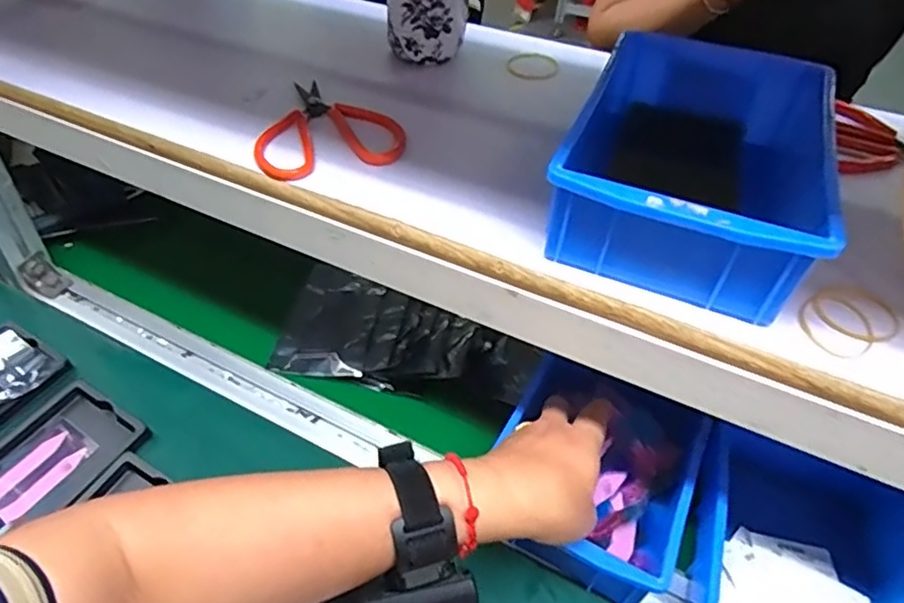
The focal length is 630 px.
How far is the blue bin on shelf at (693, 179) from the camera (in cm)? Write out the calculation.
Edges: (547, 179), (839, 179)
Actual size across the line of sight ≈ 17.6 cm
Apparent size = 839 - 547 = 292 px
Distance = focal length × actual size / apparent size = 630 × 17.6 / 292 = 38.0 cm
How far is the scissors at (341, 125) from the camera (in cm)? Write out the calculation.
Edges: (254, 142), (406, 141)
Actual size across the line of sight ≈ 11.0 cm
Apparent size = √((406 - 254)² + (142 - 141)²) = 152 px
Distance = focal length × actual size / apparent size = 630 × 11.0 / 152 = 45.6 cm
